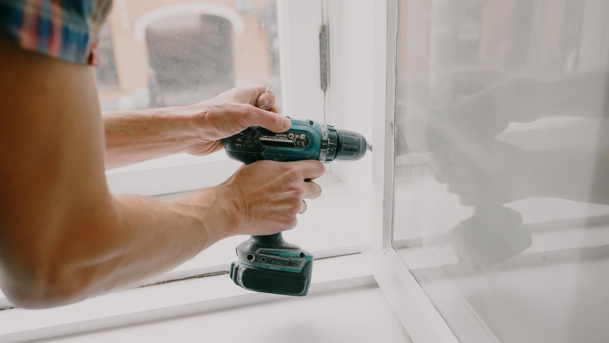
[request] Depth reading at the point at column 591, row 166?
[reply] 31.5 cm
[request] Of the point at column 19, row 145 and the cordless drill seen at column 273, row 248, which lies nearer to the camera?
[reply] The point at column 19, row 145
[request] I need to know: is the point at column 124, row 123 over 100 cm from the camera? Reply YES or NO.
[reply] NO
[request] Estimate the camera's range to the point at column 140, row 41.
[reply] 78.8 cm
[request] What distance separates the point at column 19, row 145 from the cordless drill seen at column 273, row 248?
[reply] 34.3 cm
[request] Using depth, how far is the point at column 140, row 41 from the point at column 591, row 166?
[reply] 71.3 cm
